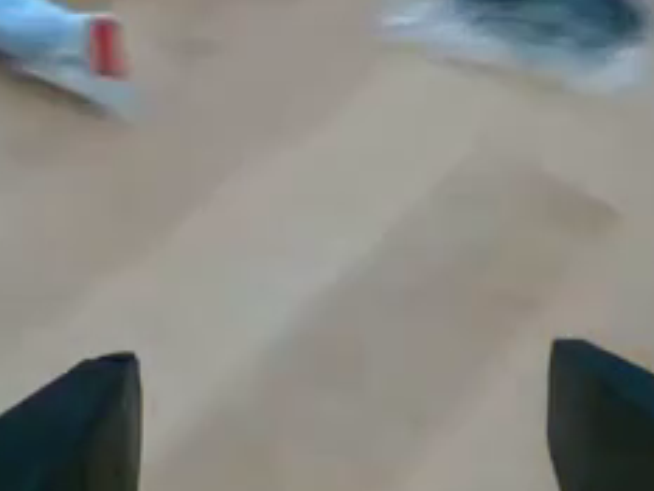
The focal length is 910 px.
Looking at this photo, what's the depth of point <551, 315> in cm? No need to be exact.
26 centimeters
Looking at this photo, what's the depth of point <369, 26> in cm? No need to be exact.
34 centimeters
Looking at this photo, what's the depth of point <346, 354> in cm? No need to be exact.
24 centimeters
Looking at this photo, what's the depth of point <588, 15> in cm? No need to be exact.
35 centimeters
Looking at this photo, what's the depth of point <355, 422> in cm? No need to be exact.
23 centimeters
Looking at this photo, what's the depth of point <341, 475> in cm? No need to be exact.
22 centimeters
Camera distance of point <167, 130> in cm? No need to be exact.
29 centimeters
